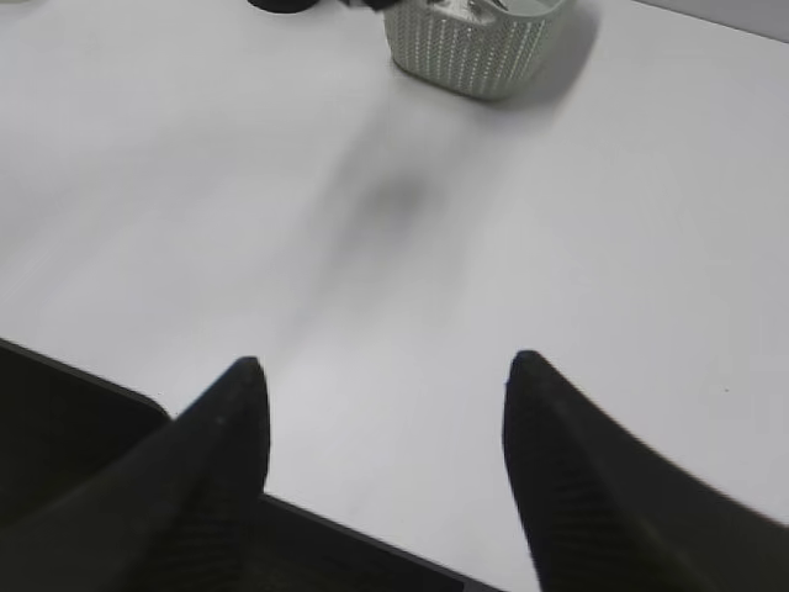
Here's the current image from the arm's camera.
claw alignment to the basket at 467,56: 2.7 in right and 1.2 in up.
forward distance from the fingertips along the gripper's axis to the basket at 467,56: 15.8 in.
